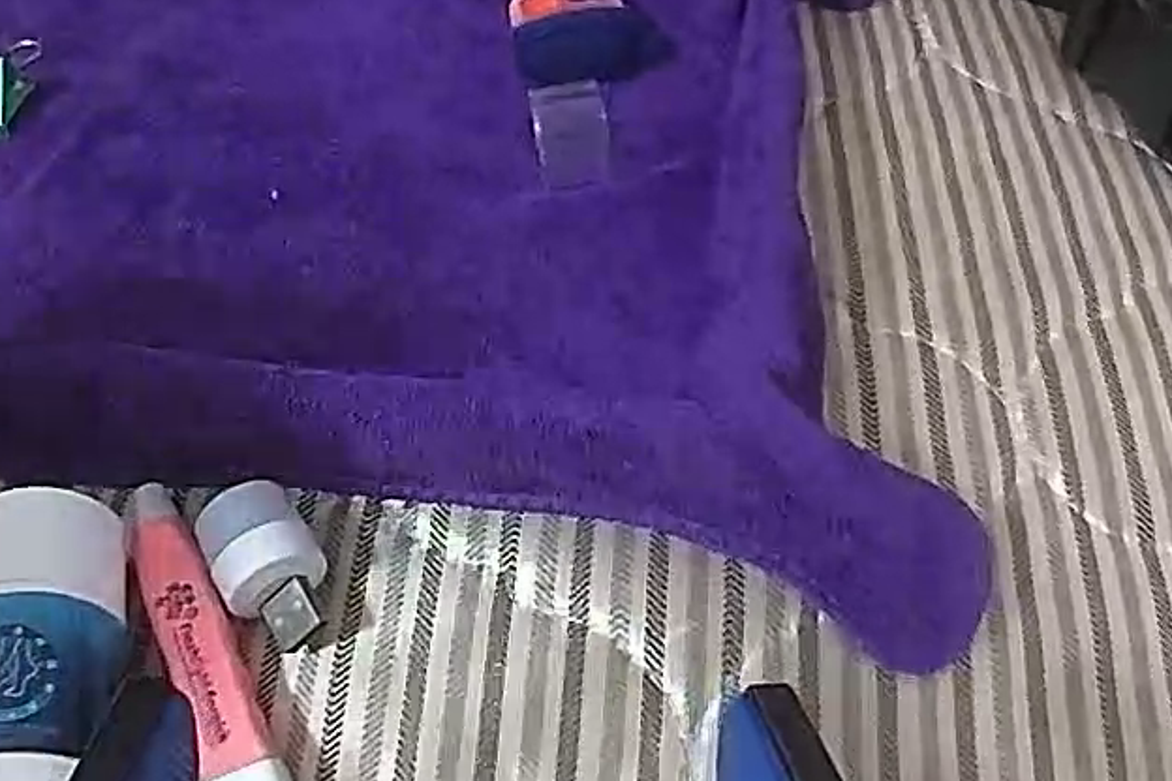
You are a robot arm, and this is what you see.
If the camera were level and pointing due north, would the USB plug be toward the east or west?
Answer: west
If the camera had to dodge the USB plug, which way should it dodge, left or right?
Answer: right
